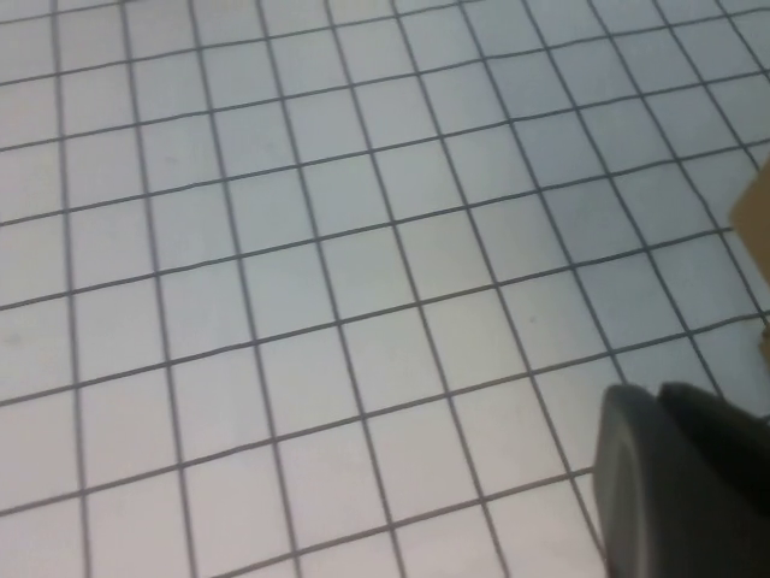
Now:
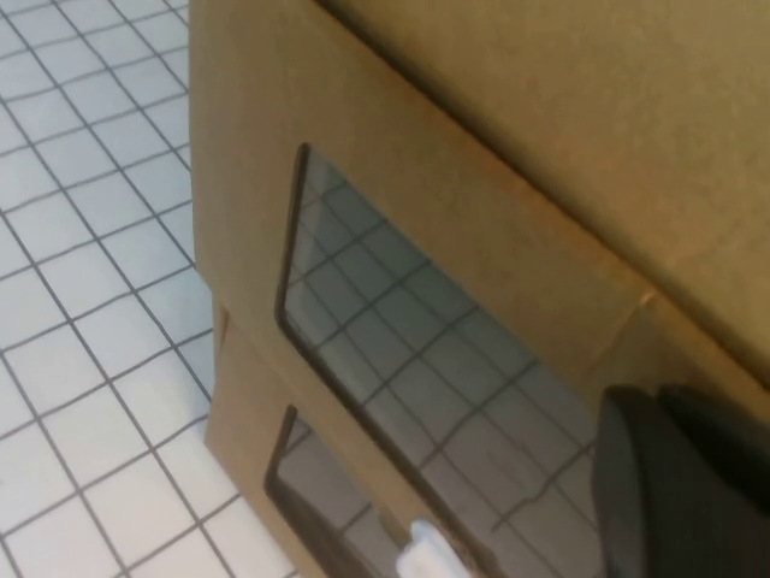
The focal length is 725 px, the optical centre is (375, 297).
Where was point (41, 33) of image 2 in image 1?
out of view
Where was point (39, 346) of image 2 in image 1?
[578, 195]
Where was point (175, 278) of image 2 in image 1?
[722, 157]
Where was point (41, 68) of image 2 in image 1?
out of view
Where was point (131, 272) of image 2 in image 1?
[676, 140]
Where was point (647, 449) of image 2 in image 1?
on the gripper
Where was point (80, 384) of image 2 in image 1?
[617, 245]
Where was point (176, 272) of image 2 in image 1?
[724, 151]
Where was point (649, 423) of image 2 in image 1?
on the gripper
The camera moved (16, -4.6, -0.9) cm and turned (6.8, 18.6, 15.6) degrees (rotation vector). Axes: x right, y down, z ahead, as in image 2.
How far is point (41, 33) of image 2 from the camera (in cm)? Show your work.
Match in image 1: out of view, so can't triangulate
Estimated depth ≈ 59.2 cm
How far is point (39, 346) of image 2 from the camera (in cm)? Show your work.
Match in image 1: (578, 195)
Lens distortion: small
With the camera's turn undone = (578, 195) rotated by (-6.8, -18.6, -15.6) degrees = (317, 266)
Shift in x = 317 − 39 = 278 px
Pixels from centre = 317 − 375 = -58 px
Depth = (focal length × move right − pixels from centre × move ahead) / shift = (725 × 16 − (-58) × (-0.9)) / 278 = (11600 − 52.2) / 278 = 11547.8 / 278 = 41.5 cm
